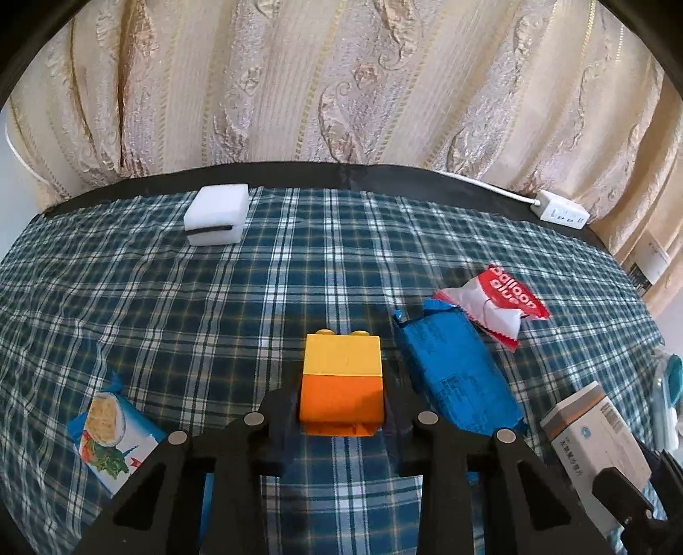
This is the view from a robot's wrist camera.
**How much is the width of the yellow-and-orange toy brick? (in cm) Say it as you would aloud.**
Three centimetres.

**Distance of the yellow-and-orange toy brick at (342, 399) relative to the blue packet at (451, 366)? (in cm) Say it as you would aloud.**
Six centimetres.

